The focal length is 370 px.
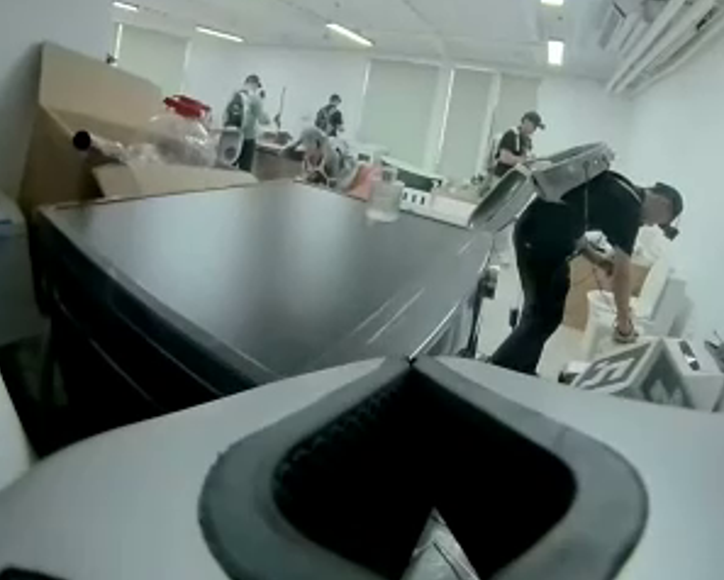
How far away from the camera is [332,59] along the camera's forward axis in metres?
4.084

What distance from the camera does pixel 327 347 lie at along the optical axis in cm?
31.9

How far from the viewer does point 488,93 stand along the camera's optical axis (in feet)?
12.745

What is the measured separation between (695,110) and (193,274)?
3.578 meters

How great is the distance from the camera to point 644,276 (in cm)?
238.1

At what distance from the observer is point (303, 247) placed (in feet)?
1.703

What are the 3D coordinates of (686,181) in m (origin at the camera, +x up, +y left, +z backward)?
(0.719, -2.607, -2.196)

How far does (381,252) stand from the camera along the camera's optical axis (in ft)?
1.787

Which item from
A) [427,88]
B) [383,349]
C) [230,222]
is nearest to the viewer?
[383,349]

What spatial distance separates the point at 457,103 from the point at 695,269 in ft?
10.782

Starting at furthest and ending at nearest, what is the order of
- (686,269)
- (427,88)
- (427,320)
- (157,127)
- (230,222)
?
(427,88) > (686,269) > (157,127) > (230,222) > (427,320)

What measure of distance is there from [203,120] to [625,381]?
1.106 metres

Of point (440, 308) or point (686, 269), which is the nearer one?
point (440, 308)

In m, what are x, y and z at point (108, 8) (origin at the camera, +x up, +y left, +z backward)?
(0.965, 1.011, -0.989)

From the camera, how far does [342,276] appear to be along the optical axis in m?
0.448

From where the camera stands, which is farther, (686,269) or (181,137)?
(686,269)

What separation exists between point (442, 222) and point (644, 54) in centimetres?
369.2

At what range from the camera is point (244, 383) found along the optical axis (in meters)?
0.267

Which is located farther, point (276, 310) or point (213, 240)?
point (213, 240)

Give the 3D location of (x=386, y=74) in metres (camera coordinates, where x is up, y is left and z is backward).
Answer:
(2.706, -0.257, -4.082)

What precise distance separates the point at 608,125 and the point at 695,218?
230.8 centimetres

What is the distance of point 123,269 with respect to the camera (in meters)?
0.362

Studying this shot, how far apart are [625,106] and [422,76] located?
2665 millimetres
